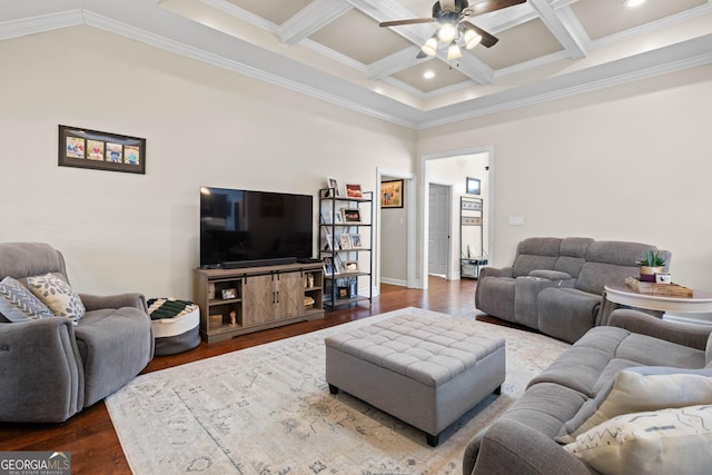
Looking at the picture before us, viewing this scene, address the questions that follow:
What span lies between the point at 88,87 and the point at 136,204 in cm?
112

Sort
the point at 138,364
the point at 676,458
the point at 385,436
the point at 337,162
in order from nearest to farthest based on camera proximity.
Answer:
the point at 676,458 < the point at 385,436 < the point at 138,364 < the point at 337,162

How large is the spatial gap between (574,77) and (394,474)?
195 inches

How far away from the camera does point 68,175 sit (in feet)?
10.2

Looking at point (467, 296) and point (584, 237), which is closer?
point (584, 237)

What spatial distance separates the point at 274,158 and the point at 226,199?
3.46 ft

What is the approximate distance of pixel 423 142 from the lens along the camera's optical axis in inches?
256

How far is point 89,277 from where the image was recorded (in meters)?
3.20

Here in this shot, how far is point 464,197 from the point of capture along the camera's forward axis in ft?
26.3

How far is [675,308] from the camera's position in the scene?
2.49 meters

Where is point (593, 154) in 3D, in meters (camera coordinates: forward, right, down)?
(4.58, 3.15, -1.11)

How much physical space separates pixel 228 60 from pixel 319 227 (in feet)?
7.81

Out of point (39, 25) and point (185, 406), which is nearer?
point (185, 406)

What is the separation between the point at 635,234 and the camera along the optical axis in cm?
426

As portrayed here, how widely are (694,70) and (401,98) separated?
3.47m

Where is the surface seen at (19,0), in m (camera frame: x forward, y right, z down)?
(2.62, -2.55, -1.80)

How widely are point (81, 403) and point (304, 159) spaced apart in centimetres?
360

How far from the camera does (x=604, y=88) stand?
448cm

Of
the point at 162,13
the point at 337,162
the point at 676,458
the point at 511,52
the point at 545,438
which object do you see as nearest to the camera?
the point at 676,458

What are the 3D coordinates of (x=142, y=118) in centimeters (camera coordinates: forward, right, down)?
(348, -215, -120)

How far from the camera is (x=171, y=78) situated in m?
3.65

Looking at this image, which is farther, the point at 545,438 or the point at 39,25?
the point at 39,25

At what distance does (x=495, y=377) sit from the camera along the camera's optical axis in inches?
90.3
